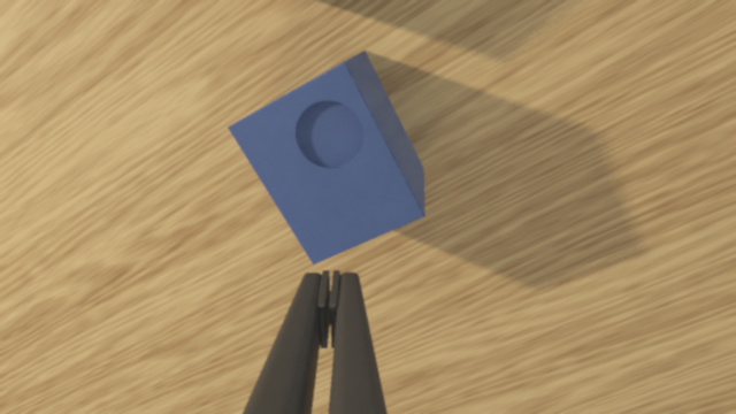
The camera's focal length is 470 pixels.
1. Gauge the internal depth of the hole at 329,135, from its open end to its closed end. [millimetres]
3
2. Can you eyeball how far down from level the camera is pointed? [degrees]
67
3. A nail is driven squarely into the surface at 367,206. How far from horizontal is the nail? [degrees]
90
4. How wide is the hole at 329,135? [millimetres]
26
